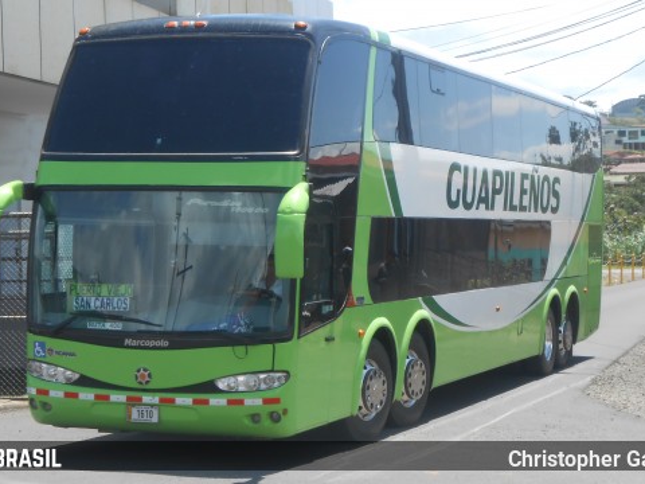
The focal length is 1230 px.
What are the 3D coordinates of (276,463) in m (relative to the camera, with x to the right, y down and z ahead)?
(-0.40, 1.93, 10.73)

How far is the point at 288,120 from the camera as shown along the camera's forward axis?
10.3m

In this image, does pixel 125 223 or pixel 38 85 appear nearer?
pixel 125 223

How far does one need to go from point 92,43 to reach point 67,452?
3.76 meters

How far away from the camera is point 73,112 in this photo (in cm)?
1077

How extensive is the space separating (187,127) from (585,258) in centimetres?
1149

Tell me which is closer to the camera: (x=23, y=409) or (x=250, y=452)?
(x=250, y=452)

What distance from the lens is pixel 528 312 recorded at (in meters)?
17.3

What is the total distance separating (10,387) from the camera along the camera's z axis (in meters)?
15.1

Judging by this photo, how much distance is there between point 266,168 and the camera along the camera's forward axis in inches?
398

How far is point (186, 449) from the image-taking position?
11.5 m

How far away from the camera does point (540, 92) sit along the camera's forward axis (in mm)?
18020

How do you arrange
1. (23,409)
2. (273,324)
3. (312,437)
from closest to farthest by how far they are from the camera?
(273,324)
(312,437)
(23,409)

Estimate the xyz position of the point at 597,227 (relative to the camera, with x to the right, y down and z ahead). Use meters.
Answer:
(4.73, -0.24, 21.28)

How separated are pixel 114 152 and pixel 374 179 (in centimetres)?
265

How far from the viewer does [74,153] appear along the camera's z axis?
10.6 meters

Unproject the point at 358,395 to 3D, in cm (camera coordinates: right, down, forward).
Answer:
(33, 142, 1132)

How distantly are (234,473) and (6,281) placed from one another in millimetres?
6002

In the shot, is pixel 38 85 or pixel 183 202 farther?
pixel 38 85

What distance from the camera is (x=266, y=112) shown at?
33.9ft

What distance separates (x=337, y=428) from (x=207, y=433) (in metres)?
2.55

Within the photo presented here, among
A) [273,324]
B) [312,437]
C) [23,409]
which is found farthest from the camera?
[23,409]

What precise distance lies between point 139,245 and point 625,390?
27.0ft
